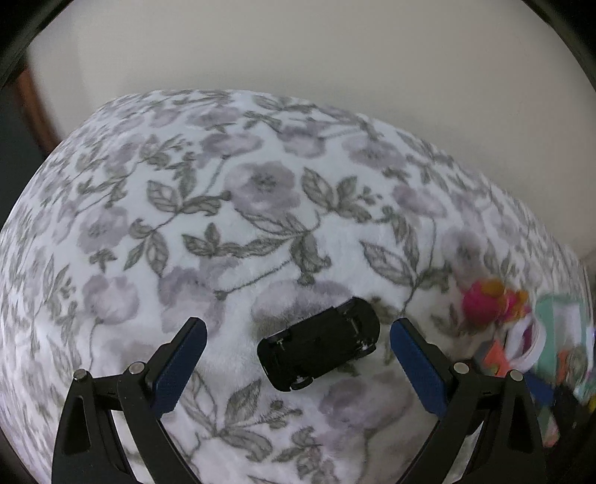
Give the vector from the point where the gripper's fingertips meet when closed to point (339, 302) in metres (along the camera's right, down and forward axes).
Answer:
(0.030, -0.002, 0.026)

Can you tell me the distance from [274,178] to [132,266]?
0.483 ft

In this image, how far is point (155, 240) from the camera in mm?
164

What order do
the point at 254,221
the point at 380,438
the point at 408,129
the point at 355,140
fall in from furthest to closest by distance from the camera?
the point at 408,129 → the point at 355,140 → the point at 254,221 → the point at 380,438

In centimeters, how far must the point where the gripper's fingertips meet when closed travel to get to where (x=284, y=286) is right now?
3.2

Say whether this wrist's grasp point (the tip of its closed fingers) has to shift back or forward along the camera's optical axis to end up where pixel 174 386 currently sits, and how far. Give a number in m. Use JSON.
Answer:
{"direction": "back", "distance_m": 0.061}

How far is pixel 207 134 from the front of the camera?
0.748 ft

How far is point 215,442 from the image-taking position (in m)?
0.105

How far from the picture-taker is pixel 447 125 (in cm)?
24.5

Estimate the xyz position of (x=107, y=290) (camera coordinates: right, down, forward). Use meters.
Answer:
(-0.157, 0.029, 0.139)

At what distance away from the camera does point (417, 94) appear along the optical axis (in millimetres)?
229

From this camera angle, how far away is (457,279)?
0.173m

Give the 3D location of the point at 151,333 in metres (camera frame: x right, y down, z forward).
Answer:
(-0.103, 0.055, 0.132)

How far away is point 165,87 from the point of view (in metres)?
0.305

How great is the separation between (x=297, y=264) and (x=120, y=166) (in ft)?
0.803

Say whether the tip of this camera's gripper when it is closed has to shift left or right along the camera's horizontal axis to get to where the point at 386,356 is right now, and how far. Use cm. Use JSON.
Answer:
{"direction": "right", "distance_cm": 6.3}

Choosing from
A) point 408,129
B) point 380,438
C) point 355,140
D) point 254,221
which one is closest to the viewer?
point 380,438

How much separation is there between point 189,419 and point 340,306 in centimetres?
12.5

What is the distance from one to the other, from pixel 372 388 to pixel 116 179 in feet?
1.049

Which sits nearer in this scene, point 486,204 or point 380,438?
point 380,438

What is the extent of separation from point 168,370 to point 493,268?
11.33 inches

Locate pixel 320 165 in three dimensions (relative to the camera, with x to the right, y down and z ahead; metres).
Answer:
(0.023, -0.090, 0.215)

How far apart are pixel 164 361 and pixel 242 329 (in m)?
0.074

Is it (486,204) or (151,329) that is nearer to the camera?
(151,329)

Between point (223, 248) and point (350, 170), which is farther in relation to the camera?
point (350, 170)

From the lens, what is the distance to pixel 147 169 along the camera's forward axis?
19.9 centimetres

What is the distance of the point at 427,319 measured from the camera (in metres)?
0.155
